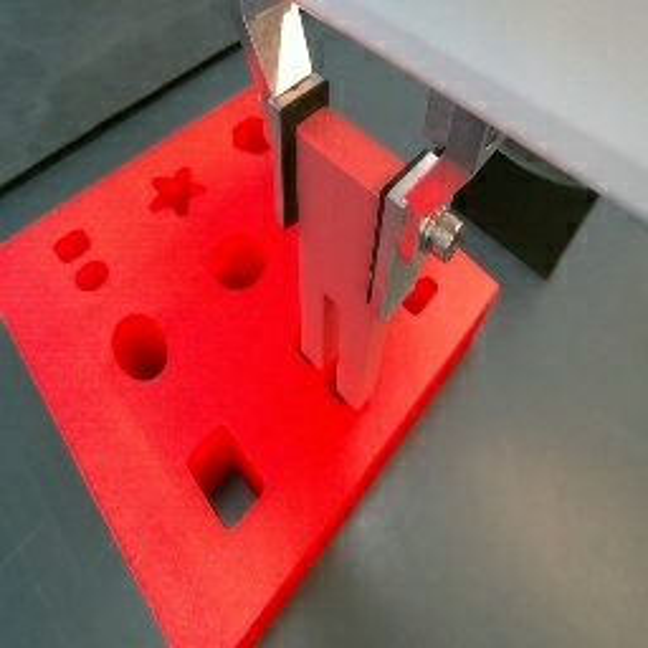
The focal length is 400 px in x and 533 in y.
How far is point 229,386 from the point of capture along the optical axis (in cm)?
20.9

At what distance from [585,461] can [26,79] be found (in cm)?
47.7

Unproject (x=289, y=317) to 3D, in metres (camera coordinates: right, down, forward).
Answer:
(-0.015, -0.004, 0.229)

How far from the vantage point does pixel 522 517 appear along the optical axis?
0.236 meters

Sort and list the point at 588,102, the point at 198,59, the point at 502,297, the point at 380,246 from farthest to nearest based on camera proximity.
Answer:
1. the point at 198,59
2. the point at 502,297
3. the point at 380,246
4. the point at 588,102

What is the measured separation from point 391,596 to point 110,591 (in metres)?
0.151

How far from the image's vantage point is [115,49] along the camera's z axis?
36.5cm

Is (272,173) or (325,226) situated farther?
(272,173)

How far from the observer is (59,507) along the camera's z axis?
0.741 ft

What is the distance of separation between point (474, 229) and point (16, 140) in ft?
1.280

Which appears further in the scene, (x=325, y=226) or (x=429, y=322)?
(x=429, y=322)

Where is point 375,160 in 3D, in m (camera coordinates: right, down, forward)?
(0.018, -0.037, 0.119)

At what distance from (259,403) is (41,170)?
0.284 metres

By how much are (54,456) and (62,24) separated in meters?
0.283

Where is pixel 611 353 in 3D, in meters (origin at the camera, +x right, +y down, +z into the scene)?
(0.219, 0.015, 0.291)

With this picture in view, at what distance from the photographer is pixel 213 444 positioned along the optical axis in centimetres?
20.5

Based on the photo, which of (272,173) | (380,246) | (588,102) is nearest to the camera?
(588,102)

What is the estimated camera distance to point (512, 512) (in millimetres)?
238

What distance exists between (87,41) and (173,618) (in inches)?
14.60

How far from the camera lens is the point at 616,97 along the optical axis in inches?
2.38

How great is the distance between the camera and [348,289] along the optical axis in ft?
0.475

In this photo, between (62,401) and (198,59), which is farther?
(198,59)

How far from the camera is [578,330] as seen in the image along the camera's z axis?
11.75 inches
